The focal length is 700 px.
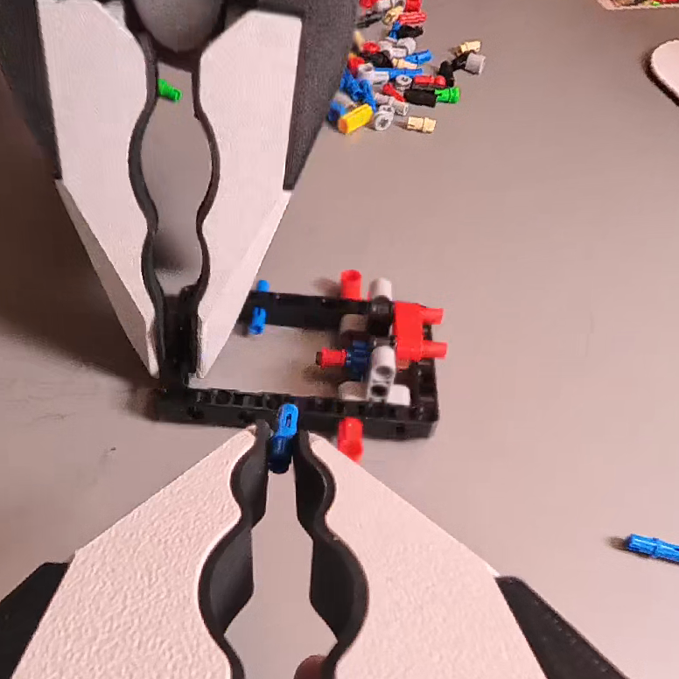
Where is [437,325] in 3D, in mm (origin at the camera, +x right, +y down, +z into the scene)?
(35, -1, 269)

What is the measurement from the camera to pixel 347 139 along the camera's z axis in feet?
1.130

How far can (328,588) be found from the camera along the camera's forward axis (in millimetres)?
100

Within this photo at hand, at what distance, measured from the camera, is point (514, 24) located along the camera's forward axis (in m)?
0.434

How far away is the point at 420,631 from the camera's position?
0.264ft

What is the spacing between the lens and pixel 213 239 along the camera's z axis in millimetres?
211

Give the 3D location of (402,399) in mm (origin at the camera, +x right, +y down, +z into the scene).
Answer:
(20, 22, 231)

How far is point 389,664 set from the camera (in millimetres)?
75

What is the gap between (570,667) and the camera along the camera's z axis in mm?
76

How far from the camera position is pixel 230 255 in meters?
0.213

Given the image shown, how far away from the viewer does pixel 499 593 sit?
3.46 inches
